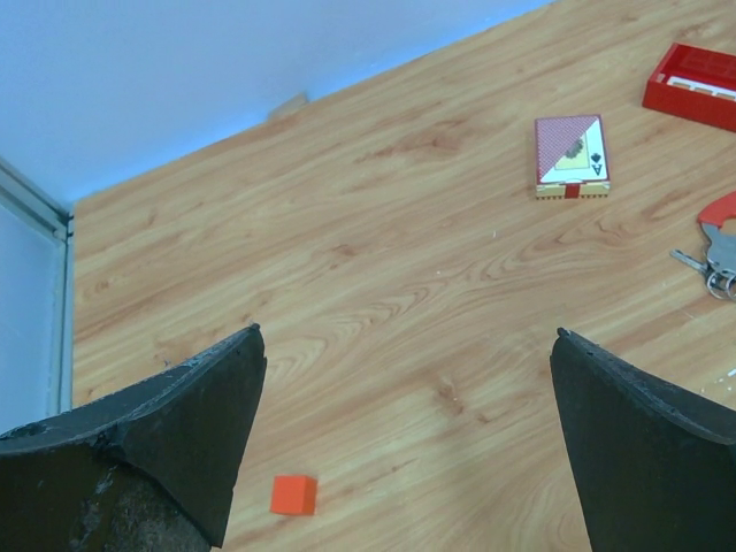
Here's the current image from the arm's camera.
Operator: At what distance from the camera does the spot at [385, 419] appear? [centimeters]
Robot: The spot at [385, 419] sits about 39.4 centimeters away.
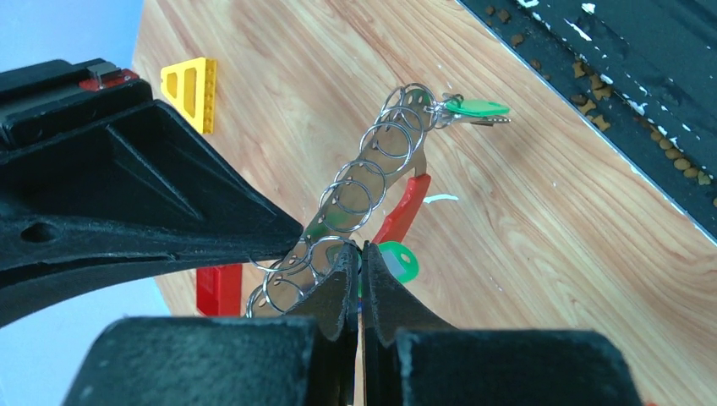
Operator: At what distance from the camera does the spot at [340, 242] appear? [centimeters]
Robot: The spot at [340, 242] sits about 15.9 centimeters away.
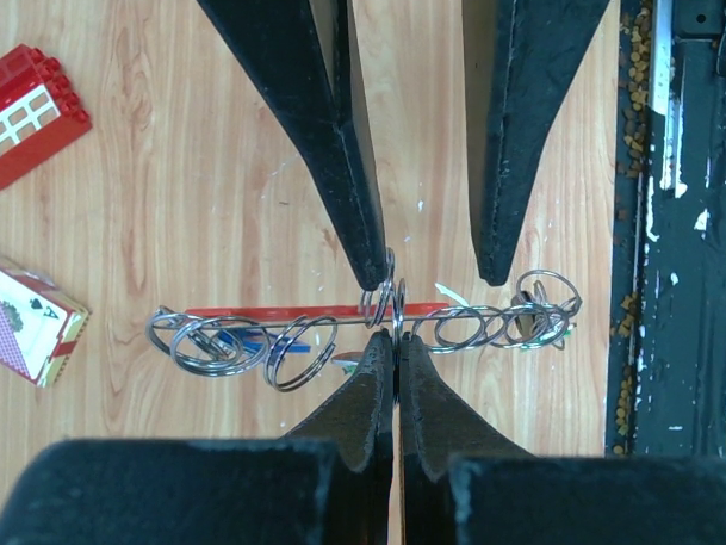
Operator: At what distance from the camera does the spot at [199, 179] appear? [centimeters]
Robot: The spot at [199, 179] sits about 41.0 centimeters away.
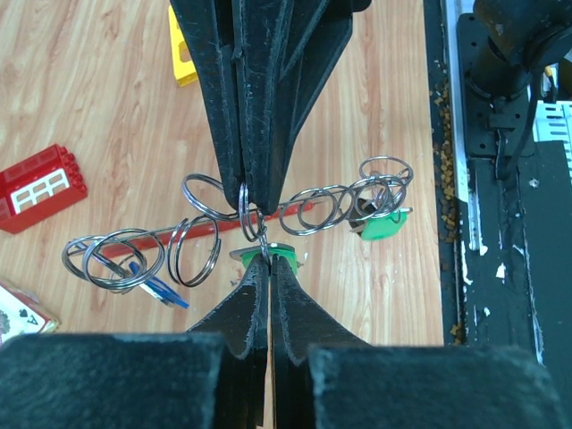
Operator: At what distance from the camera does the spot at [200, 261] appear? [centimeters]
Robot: The spot at [200, 261] sits about 41.8 centimeters away.
